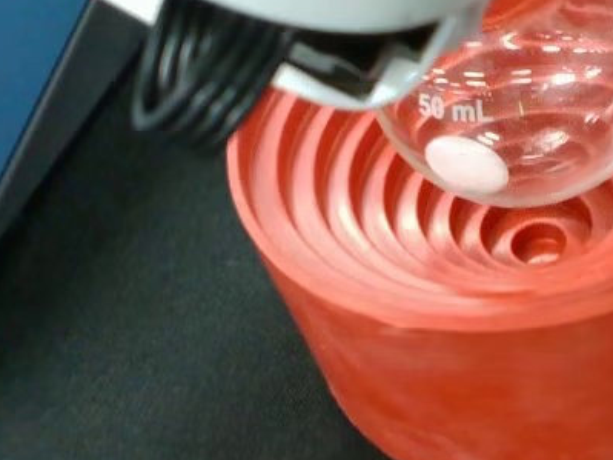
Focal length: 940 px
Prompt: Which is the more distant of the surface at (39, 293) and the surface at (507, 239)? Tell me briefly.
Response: The surface at (39, 293) is further away.

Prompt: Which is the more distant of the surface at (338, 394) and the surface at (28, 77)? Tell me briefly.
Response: The surface at (28, 77) is further away.

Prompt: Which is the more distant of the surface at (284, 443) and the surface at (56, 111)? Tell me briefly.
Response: The surface at (56, 111) is further away.

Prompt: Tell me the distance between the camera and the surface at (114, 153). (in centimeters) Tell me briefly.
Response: Estimated at 24.4 centimeters.

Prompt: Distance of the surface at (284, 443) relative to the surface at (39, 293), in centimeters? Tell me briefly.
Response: The distance is about 7.7 centimeters.

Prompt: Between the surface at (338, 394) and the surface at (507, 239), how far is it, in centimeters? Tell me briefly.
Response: Roughly 4.1 centimeters.

